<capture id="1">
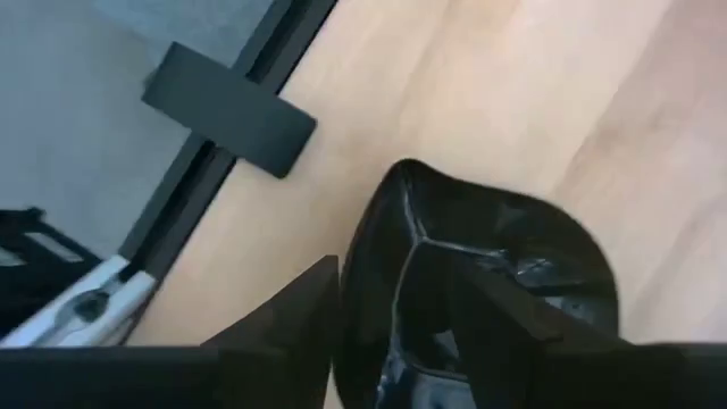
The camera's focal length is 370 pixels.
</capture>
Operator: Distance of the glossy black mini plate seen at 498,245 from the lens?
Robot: 105 millimetres
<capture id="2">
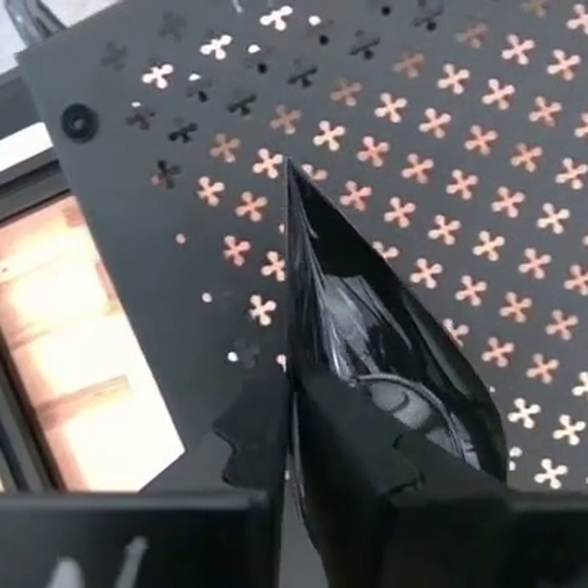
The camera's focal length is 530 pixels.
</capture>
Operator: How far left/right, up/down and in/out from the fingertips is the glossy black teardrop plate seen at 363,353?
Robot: 16 millimetres right, 3 millimetres up, 11 millimetres forward
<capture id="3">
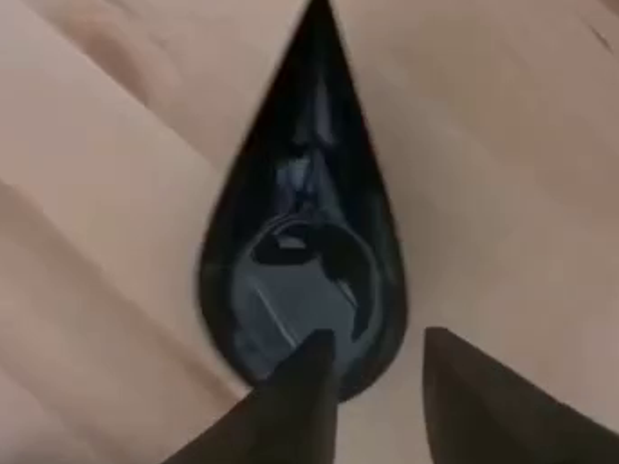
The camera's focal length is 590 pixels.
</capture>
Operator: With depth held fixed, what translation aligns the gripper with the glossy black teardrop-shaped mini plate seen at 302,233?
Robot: 16 millimetres left, 14 millimetres up
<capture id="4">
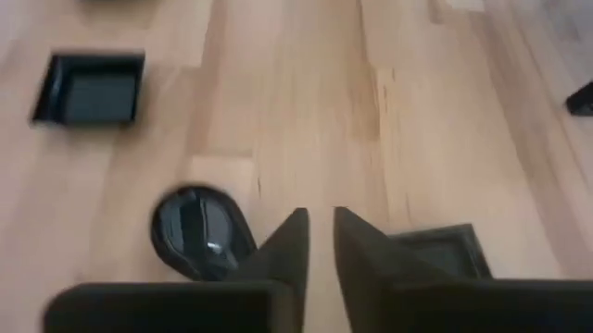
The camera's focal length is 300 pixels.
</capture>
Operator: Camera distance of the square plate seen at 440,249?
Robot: 184 millimetres
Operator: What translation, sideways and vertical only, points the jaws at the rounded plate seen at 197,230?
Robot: 65 millimetres left, 37 millimetres down
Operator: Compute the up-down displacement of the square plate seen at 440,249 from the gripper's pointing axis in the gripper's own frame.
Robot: 56 millimetres down
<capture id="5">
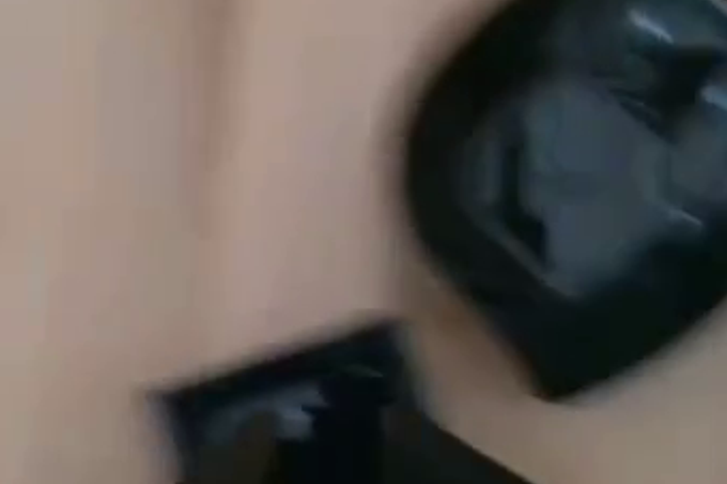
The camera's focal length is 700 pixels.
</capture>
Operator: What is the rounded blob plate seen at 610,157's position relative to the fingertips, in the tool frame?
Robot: 62 millimetres right, 38 millimetres up, 55 millimetres forward
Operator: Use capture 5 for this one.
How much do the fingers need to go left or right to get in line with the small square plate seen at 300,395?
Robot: 4 millimetres left
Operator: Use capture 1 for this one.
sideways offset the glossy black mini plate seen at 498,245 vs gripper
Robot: 29 millimetres right
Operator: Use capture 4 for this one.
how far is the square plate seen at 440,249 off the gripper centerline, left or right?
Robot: 80 millimetres right
